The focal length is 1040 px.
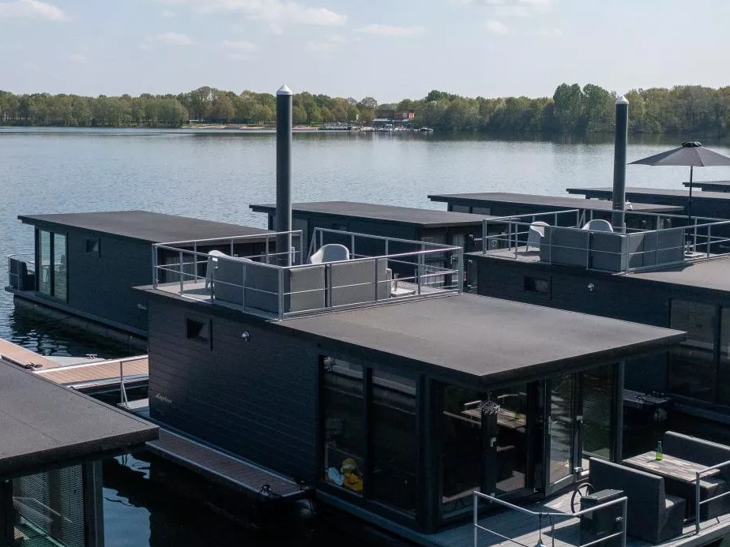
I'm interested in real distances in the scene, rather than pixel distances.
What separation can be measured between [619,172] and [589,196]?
52.7 feet

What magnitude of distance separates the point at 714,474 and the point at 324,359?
5.48 metres

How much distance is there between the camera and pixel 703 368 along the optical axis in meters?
19.6

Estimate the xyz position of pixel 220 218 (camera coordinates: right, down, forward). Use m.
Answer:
(-7.96, -3.03, 56.72)

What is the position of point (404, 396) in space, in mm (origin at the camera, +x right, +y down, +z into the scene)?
(511, 1625, 13790)

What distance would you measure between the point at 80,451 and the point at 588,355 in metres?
7.07

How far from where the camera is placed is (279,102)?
777 inches

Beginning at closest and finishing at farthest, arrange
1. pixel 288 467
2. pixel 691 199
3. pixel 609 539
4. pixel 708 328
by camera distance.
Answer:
1. pixel 609 539
2. pixel 288 467
3. pixel 708 328
4. pixel 691 199

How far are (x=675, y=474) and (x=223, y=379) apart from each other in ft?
23.1

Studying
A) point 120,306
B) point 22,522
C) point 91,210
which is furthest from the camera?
point 91,210

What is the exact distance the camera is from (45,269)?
29.9m

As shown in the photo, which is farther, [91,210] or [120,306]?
[91,210]

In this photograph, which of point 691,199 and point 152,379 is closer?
point 152,379

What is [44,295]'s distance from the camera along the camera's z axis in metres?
30.0

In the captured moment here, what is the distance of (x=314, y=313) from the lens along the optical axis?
52.9ft

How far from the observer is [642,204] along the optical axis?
3519cm

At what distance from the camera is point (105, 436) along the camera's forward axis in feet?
31.7

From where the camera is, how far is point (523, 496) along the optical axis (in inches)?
563

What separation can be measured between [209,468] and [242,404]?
1.16 meters

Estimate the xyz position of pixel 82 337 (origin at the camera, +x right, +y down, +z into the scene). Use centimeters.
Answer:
(-755, 171, 2751)

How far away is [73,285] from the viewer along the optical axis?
2859cm

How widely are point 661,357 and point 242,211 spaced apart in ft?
143

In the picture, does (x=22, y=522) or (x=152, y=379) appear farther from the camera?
(x=152, y=379)
